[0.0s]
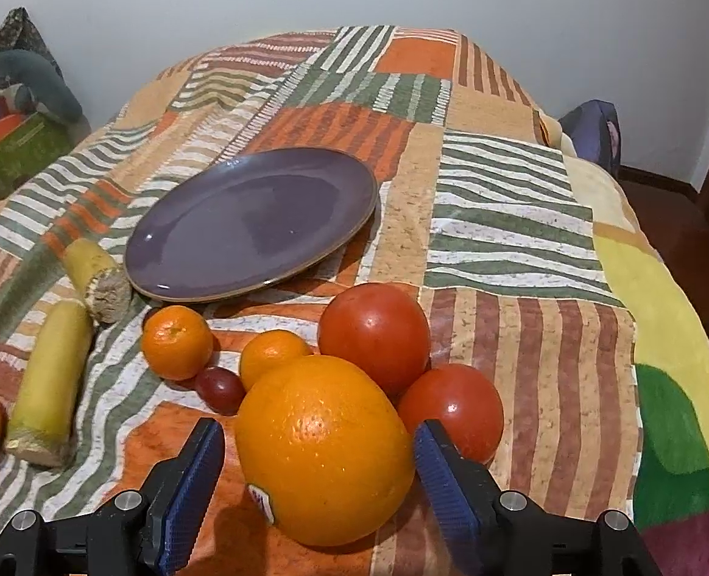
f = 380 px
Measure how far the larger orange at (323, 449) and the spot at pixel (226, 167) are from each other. 29.0 cm
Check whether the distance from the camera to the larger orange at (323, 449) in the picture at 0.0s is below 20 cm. Yes
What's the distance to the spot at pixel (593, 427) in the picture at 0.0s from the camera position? 14.6 cm
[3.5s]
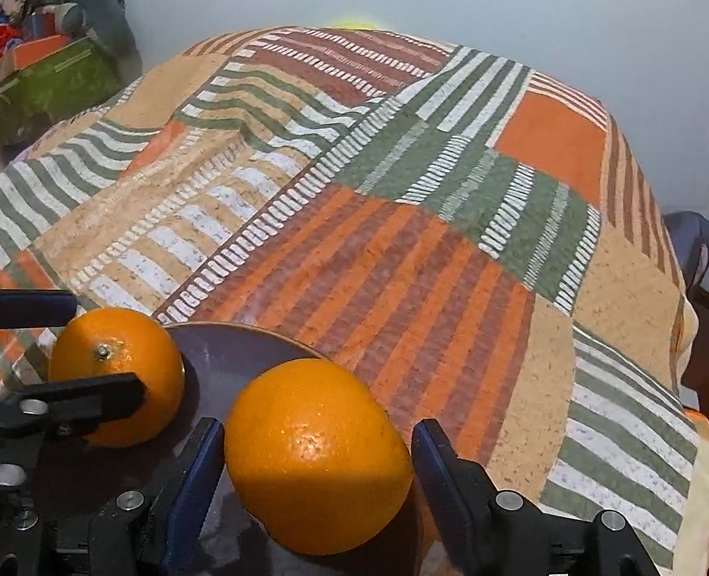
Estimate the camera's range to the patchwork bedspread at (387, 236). 23.2 cm
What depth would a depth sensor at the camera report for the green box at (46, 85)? 83.5 cm
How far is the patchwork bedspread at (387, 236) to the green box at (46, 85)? 141.0 cm
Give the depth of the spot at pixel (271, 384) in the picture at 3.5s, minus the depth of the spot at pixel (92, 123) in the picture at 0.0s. -115.8 cm
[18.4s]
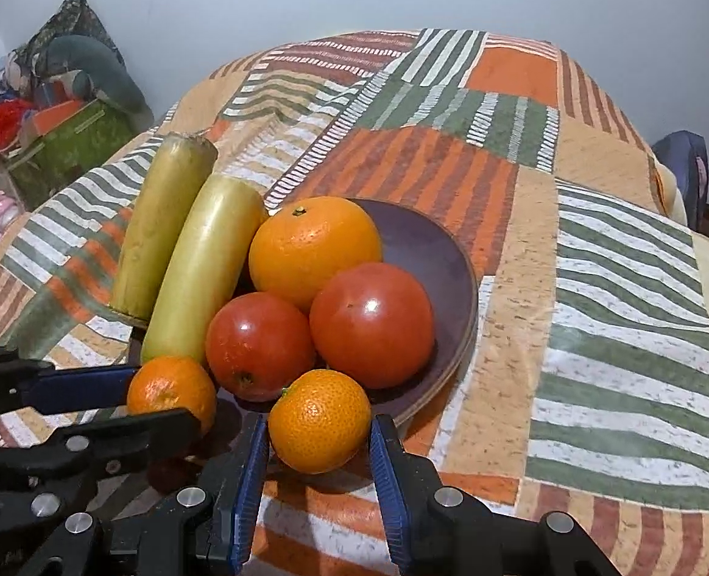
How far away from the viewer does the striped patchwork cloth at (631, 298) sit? 17.6 cm
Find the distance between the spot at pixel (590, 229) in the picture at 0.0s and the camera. 24.6 cm
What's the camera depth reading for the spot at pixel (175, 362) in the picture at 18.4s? 13.3 cm
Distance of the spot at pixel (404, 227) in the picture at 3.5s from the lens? 23.7 cm
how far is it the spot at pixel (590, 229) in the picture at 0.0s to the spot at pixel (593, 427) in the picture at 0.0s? 16.2 cm
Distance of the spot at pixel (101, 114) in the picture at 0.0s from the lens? 124.9 cm
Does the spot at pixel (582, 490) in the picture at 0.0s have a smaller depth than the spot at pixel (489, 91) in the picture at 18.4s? Yes
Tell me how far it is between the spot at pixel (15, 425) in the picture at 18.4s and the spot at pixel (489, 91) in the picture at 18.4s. 53.9 cm
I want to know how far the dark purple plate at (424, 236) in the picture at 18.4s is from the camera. 21.3 cm
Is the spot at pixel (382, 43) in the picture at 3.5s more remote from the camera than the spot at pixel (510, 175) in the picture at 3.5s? Yes
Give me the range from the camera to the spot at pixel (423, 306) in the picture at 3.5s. 21.4 cm
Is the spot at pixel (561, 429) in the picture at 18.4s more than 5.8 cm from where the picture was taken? Yes
